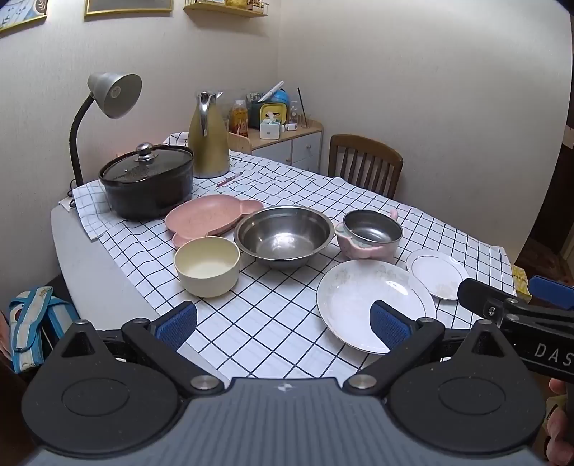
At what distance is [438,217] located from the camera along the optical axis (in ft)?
4.079

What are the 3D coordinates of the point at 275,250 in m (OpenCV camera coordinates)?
(-0.018, 0.023, 0.539)

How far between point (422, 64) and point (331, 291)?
1.177 meters

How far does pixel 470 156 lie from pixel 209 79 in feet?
4.211

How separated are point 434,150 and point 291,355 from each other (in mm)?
1204

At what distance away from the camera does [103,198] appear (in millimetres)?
632

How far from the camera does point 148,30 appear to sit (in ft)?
2.340

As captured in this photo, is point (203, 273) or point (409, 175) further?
point (409, 175)

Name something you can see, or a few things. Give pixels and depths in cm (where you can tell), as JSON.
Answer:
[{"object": "cluttered cabinet", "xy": [287, 140], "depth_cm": 120.6}, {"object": "pink pen", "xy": [230, 179], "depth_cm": 81.9}, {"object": "large white plate", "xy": [359, 298], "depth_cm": 43.7}, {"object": "small white plate", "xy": [436, 272], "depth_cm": 49.4}, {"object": "steel liner", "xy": [370, 233]}, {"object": "black lidded pot", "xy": [147, 183], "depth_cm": 53.5}]

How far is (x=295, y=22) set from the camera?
1.167m

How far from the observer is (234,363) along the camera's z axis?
331 mm

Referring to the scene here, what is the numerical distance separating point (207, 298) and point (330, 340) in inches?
8.18

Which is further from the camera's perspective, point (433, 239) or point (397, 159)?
point (397, 159)

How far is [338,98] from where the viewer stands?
4.214ft

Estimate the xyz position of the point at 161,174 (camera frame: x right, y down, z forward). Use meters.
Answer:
(-0.275, -0.143, 0.547)

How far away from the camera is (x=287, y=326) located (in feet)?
1.275

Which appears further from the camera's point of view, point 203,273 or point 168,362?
point 203,273

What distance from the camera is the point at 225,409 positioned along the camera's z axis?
0.151 ft
